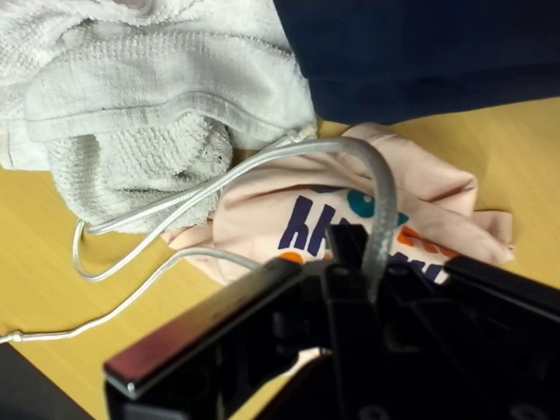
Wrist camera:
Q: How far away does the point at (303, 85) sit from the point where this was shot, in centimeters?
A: Estimated at 27.7 centimeters.
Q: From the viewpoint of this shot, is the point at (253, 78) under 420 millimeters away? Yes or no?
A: yes
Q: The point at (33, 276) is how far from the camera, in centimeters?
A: Looks like 43.2 centimeters.
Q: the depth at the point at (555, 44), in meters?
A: 0.192 meters, roughly.
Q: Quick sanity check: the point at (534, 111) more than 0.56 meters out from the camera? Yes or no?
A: no
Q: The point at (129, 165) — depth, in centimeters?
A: The depth is 28.9 centimeters.
